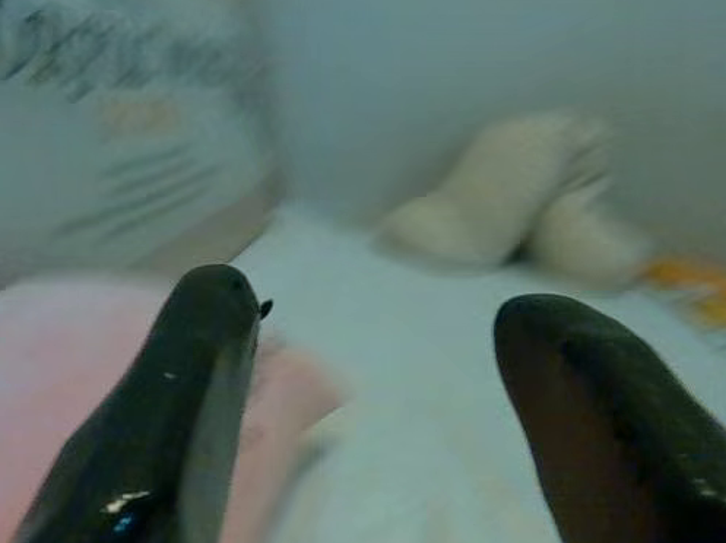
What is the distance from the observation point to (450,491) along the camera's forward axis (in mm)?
462

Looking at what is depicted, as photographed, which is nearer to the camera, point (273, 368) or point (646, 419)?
point (646, 419)

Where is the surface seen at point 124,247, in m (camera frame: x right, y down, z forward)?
(-0.245, -0.024, 0.597)

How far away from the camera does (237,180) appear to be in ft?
3.051

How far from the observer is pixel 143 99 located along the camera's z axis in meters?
0.655

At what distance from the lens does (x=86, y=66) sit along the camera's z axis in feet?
1.800

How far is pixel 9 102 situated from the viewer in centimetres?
44.6

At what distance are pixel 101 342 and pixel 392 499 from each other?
247 millimetres

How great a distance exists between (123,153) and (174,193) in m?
0.121

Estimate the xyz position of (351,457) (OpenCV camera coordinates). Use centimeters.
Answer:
(-1.0, 15.0, 48.0)

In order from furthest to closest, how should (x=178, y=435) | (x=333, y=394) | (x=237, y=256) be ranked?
(x=237, y=256) > (x=333, y=394) > (x=178, y=435)

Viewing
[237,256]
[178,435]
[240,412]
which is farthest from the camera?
[237,256]

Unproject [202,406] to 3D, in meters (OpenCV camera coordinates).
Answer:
(-0.018, 0.015, 0.065)

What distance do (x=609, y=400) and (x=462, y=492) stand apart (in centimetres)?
42.6

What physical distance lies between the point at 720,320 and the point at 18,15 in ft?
3.380

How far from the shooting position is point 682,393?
0.071m

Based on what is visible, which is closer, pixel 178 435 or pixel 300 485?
pixel 178 435

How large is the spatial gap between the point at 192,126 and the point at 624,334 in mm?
777

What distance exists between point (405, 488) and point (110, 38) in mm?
520

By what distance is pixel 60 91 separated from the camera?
1.669ft

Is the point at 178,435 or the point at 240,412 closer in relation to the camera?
the point at 178,435

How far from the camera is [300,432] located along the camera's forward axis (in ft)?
1.118

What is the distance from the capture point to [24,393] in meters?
0.253
